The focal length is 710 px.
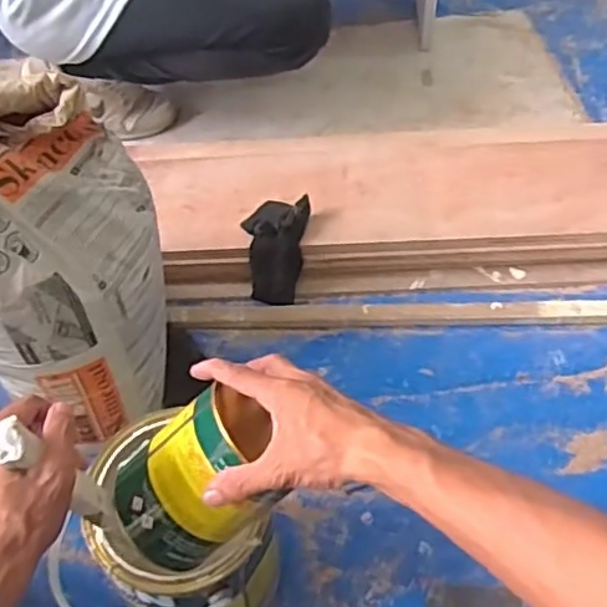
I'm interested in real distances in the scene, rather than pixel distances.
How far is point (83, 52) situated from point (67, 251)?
0.466 meters

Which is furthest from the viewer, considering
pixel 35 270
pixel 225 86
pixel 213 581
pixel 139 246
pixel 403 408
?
pixel 225 86

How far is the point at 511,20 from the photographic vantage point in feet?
4.633

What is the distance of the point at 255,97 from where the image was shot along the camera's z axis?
123.2cm

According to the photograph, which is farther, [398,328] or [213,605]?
[398,328]

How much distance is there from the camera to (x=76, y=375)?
0.743m

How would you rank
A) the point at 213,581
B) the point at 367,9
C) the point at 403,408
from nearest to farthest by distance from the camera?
the point at 213,581
the point at 403,408
the point at 367,9

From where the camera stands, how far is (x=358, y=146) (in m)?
1.100

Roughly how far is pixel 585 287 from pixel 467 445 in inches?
12.12

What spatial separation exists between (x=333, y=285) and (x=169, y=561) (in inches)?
18.97

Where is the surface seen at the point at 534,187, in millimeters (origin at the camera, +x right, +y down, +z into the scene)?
(325, -166, 1004)

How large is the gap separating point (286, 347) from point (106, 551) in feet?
1.302

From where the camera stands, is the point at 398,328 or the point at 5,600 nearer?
the point at 5,600

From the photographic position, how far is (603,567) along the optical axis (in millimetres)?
349

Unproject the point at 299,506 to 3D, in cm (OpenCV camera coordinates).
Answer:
(-0.6, 22.6, 81.4)

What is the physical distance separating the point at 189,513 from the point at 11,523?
0.411 feet

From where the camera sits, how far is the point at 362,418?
1.606 feet

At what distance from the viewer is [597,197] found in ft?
3.254

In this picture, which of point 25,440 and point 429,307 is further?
point 429,307

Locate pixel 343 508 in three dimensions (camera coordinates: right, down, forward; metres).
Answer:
(0.044, 0.226, 0.810)

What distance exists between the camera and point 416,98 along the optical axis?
1.241 metres

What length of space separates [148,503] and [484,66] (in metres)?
1.065

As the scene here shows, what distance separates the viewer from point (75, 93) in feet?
2.217
